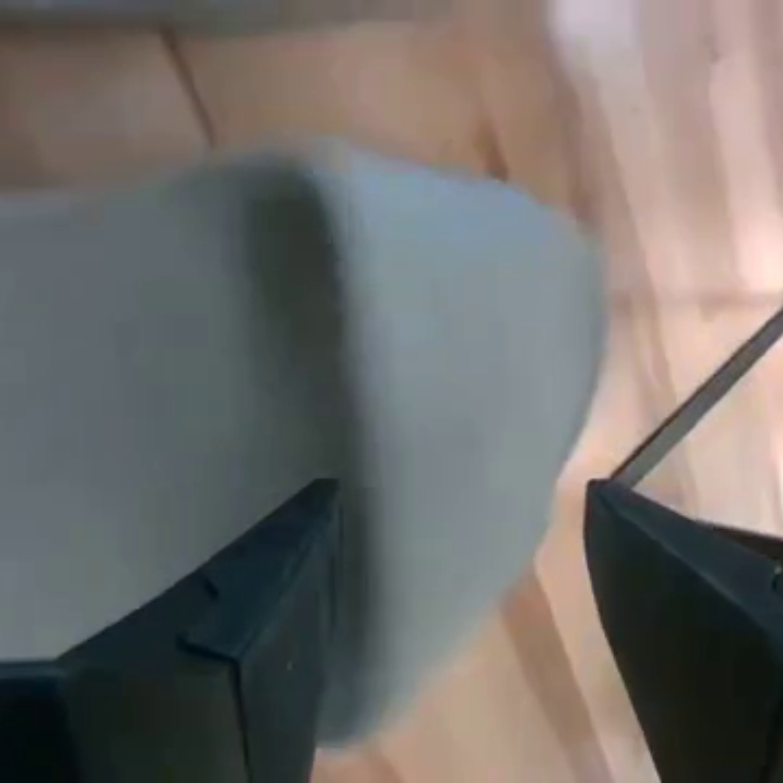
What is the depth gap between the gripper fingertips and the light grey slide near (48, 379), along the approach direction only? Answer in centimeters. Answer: approximately 2.6 centimeters
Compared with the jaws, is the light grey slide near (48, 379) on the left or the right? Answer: left
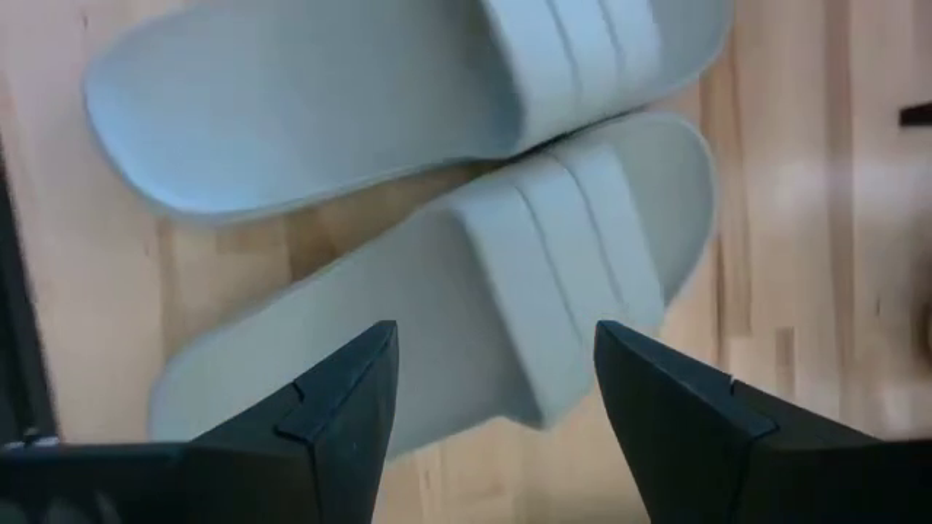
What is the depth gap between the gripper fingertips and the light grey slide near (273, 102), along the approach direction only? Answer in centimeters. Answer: approximately 10.5 centimeters
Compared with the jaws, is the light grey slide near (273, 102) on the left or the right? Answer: left
